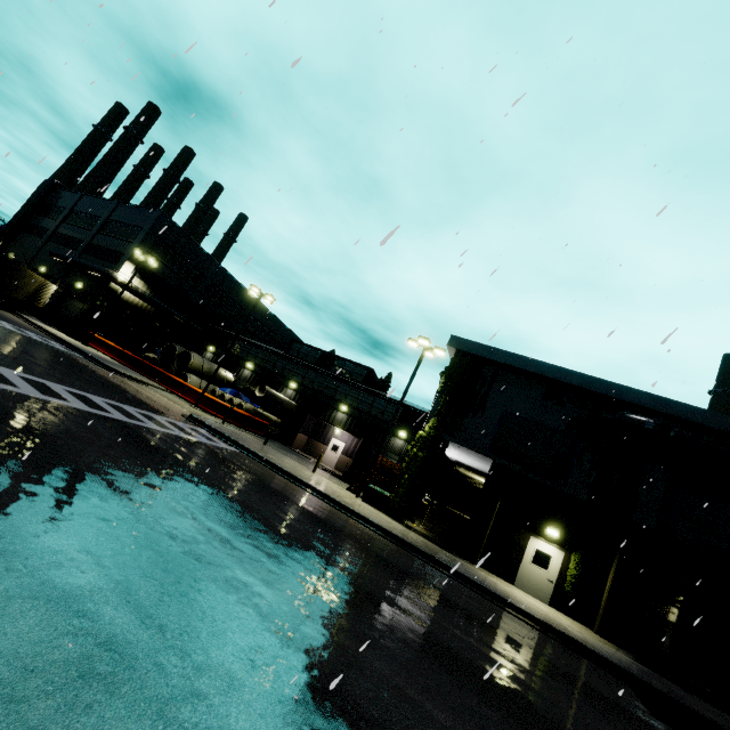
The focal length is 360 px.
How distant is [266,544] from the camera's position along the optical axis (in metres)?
7.70

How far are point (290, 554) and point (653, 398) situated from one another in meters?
17.7

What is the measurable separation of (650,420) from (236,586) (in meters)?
18.1

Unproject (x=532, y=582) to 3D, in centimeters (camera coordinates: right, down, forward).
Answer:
(767, 997, 1675)

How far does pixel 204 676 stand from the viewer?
11.6 ft

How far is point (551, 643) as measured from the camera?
36.7ft

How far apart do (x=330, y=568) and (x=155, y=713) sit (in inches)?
220

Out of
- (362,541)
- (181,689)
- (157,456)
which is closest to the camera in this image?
(181,689)

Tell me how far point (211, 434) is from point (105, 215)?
3584 cm

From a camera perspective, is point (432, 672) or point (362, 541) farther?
point (362, 541)

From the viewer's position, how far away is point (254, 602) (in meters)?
5.27

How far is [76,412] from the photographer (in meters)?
10.5

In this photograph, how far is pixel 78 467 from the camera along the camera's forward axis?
6.88m

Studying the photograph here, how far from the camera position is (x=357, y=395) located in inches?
1310

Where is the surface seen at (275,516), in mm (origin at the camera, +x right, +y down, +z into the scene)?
(-2478, 4183, 10102)

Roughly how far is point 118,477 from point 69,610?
14.3ft

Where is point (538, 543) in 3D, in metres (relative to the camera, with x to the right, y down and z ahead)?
(8.21, 8.42, 17.22)

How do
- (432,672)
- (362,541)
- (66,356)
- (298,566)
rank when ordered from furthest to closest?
(66,356)
(362,541)
(298,566)
(432,672)

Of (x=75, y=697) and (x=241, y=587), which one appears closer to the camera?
(x=75, y=697)

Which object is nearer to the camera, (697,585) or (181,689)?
(181,689)

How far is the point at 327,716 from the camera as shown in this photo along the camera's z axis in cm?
381

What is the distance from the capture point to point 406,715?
4457mm

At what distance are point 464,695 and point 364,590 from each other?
2759mm
